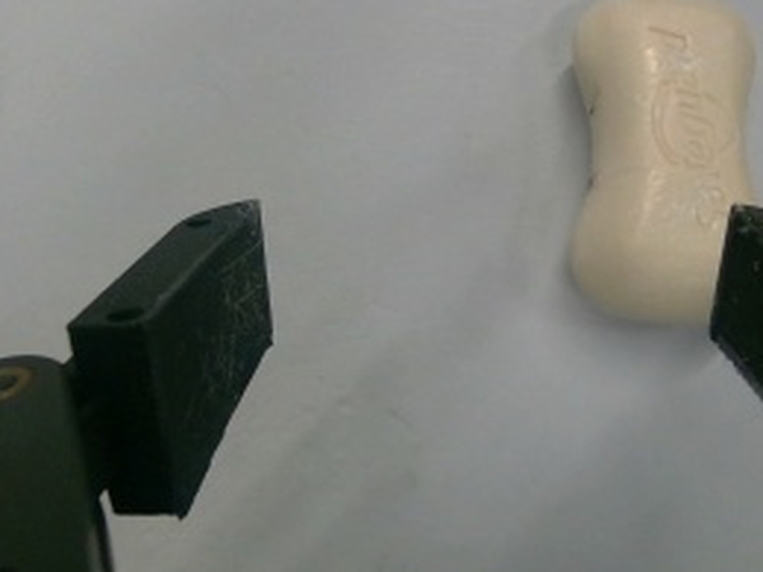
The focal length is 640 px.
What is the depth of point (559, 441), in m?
0.17
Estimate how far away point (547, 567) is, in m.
0.16
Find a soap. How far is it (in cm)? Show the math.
Position in the image: (661, 45)
Edge pixels: (595, 158), (745, 160)
Span in pixels = √((745 − 595)² + (160 − 158)²) = 150 px
Real span ≈ 3.7 cm
Distance from the camera = focal length × real span ÷ span in pixels = 640 × 3.7 ÷ 150 = 15.8 cm
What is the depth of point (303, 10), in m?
0.20
